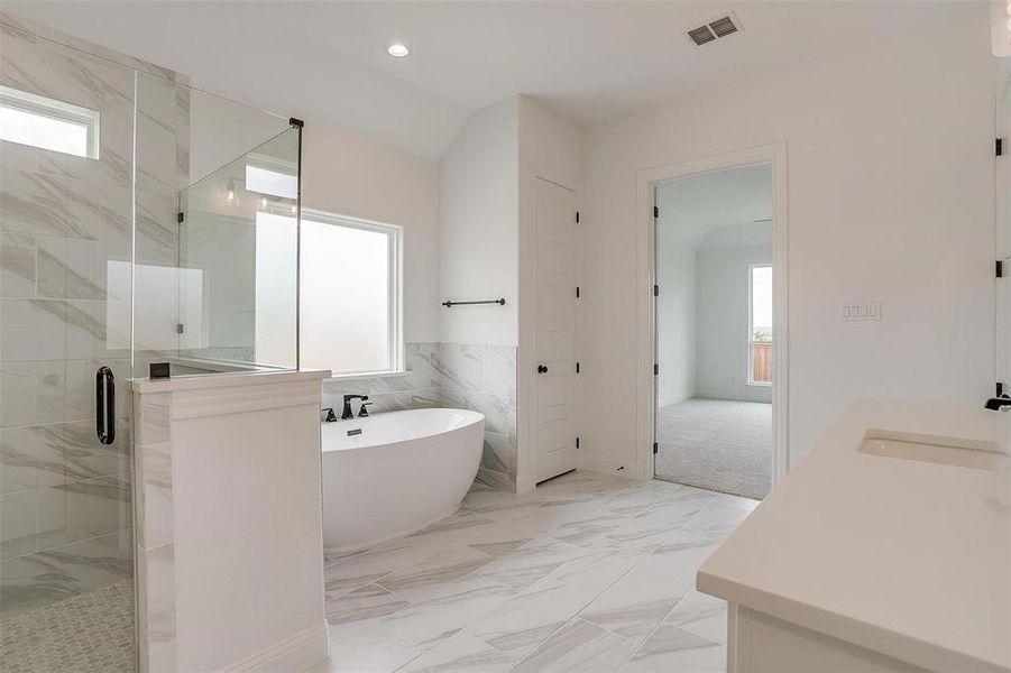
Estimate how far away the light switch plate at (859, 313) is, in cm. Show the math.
Edge pixels: (842, 311), (881, 311)
Real size ≈ 22.8 cm
Size in the image = 881 - 842 = 39 px
Focal length ≈ 500 px
Distance = focal length * real size / size in the image = 500 * 22.8 / 39 = 292.3 cm
